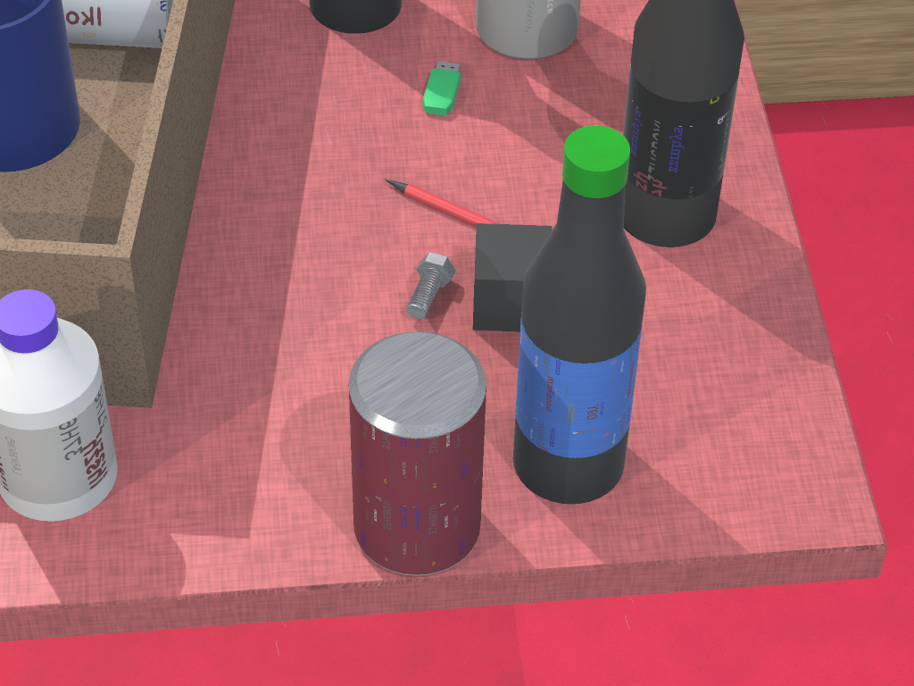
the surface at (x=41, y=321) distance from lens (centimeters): 104
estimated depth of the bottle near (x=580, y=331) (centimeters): 102
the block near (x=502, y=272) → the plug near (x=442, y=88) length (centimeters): 19
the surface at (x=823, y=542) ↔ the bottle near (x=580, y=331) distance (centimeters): 19
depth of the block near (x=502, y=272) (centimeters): 118
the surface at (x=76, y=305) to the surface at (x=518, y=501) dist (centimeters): 25
